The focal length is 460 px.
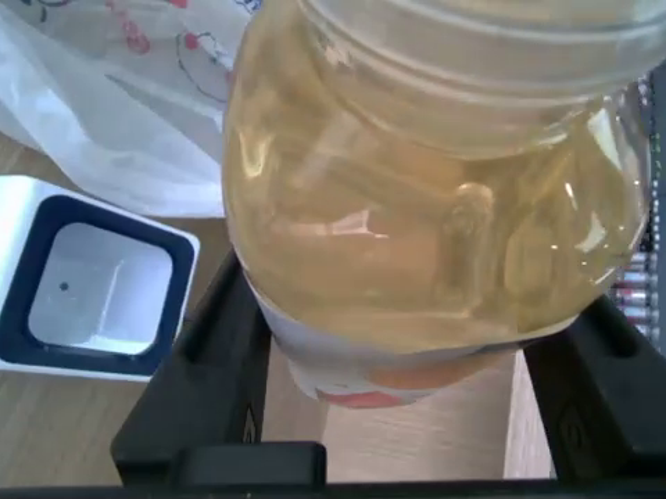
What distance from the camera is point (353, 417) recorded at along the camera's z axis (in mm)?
428

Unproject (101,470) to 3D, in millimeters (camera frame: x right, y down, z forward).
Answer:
(-149, 143, 295)

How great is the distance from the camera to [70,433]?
0.281 m

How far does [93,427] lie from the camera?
11.47 inches

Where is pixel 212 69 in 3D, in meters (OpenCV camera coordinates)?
(-0.088, -0.133, 0.336)

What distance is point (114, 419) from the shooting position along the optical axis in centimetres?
30.2

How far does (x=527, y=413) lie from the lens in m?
0.231

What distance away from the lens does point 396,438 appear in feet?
1.293

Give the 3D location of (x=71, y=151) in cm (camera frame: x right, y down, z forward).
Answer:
(-13.5, -5.1, 23.7)

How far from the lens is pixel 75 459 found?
28.3cm

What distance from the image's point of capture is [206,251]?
0.359 metres

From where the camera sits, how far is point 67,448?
279 mm
